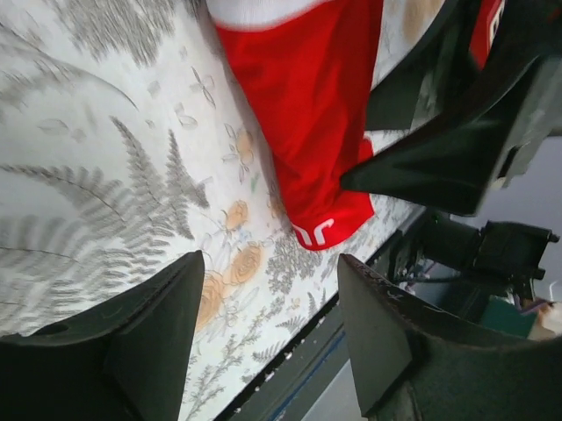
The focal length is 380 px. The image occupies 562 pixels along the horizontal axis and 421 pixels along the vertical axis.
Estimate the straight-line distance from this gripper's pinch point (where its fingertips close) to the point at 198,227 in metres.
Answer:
0.070

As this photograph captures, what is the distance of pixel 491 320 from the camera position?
0.740 metres

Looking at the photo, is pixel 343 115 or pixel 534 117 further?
pixel 343 115

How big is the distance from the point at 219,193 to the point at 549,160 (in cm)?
69.3

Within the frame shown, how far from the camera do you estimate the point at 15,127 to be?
126mm

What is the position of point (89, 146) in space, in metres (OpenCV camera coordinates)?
(-0.076, -0.025, 0.147)

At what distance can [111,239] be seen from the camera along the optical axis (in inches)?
6.58

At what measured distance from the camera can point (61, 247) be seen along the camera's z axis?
150 millimetres

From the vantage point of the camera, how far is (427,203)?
226 millimetres

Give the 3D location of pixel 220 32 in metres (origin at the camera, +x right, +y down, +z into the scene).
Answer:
(-0.027, -0.079, 0.168)

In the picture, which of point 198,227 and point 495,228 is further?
point 495,228

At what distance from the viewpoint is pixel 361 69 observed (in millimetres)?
205

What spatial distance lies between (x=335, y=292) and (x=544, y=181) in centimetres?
54.9

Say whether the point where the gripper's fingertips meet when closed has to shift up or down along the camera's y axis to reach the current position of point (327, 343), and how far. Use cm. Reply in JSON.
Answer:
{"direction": "down", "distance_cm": 12.1}

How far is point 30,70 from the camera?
0.407 ft

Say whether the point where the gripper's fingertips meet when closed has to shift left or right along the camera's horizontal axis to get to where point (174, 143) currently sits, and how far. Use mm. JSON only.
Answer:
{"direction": "left", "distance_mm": 45}

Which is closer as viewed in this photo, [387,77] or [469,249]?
[387,77]

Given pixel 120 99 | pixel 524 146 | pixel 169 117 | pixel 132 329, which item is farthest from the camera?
pixel 524 146

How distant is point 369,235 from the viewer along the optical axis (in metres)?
0.399

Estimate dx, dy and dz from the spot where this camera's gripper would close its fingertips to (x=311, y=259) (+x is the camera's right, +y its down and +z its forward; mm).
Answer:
(30, 21, 168)

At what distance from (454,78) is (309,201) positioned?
0.121 m

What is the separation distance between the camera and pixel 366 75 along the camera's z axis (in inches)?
8.21

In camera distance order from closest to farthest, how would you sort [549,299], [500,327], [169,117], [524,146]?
[169,117] < [524,146] < [549,299] < [500,327]

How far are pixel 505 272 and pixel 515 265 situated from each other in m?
0.014

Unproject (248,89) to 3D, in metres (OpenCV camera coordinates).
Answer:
(-0.017, -0.060, 0.189)

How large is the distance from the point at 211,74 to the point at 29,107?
3.21 inches
